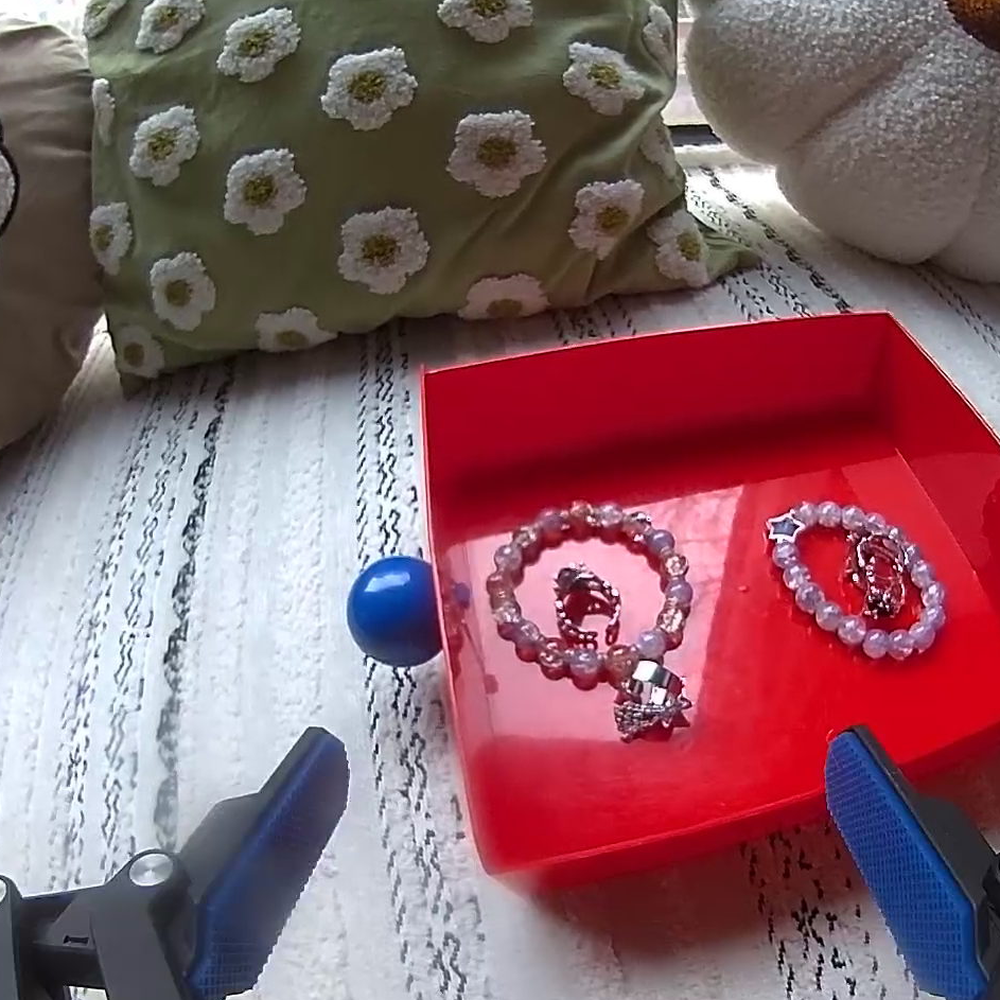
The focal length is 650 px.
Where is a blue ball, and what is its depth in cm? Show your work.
Position in the image: (391, 611)
Edges: (386, 557), (398, 667)
Size in the image = √((398 − 386)² + (667 − 557)²) = 111 px
Real size ≈ 3.3 cm
Depth = focal length × real size ÷ size in the image = 650 × 3.3 ÷ 111 = 19.3 cm
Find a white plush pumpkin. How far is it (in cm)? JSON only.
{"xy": [887, 64], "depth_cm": 26.1}
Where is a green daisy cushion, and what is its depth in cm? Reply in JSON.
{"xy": [378, 94], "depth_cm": 24.1}
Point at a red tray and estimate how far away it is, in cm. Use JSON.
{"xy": [667, 381], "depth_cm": 25.2}
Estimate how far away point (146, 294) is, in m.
0.285
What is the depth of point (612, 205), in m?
0.292
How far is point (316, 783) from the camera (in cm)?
9.8
